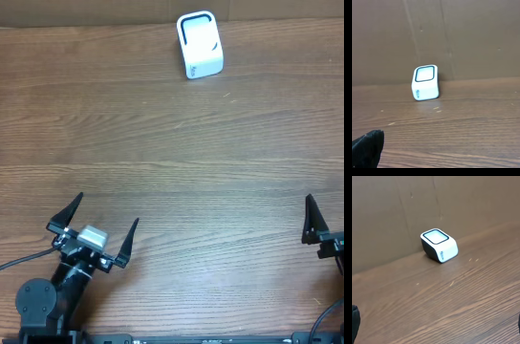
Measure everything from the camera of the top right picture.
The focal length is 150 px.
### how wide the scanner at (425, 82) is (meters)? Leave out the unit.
0.094

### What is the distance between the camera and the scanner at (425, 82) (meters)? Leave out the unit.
0.524

